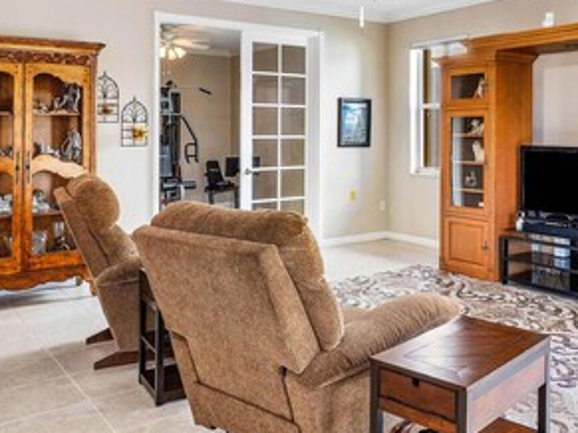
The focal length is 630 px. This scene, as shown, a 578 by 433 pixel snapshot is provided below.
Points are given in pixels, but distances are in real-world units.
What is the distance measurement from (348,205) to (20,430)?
467 centimetres

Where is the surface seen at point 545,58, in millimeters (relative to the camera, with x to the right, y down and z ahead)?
(2355, -1447, 5414)

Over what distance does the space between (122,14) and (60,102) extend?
1.05 m

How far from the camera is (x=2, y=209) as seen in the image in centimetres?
496

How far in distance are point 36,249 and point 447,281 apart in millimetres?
3322

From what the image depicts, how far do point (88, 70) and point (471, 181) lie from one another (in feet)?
11.1

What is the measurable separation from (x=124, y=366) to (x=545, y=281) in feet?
11.2

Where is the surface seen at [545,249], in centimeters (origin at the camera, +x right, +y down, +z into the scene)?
(215, 27, 511)

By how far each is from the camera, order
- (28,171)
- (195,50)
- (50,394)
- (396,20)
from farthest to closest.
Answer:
(195,50) → (396,20) → (28,171) → (50,394)

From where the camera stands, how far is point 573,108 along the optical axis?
5230 mm

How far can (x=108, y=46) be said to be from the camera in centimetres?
557

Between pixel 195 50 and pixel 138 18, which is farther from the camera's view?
pixel 195 50

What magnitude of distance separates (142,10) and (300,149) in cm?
223

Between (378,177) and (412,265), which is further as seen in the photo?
(378,177)

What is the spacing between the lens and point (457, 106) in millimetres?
5541

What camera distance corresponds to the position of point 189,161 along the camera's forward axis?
951 centimetres

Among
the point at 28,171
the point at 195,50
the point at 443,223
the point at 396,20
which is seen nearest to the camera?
the point at 28,171

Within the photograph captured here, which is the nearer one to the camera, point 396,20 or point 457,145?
point 457,145

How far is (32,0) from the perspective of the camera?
5.24 metres

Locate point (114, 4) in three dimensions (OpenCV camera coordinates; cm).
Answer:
(-153, -189, 557)

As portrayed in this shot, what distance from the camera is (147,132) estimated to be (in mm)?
5842

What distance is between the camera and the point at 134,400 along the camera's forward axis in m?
3.32

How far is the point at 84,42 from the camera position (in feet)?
16.5
